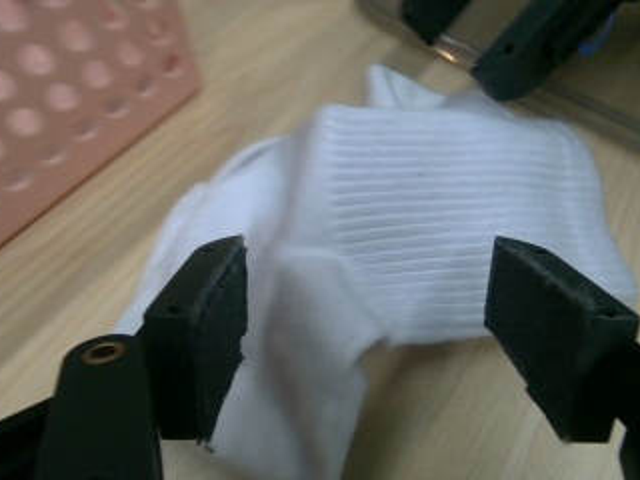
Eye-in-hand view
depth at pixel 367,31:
0.225 m
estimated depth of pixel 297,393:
0.115 m
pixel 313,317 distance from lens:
0.112 m
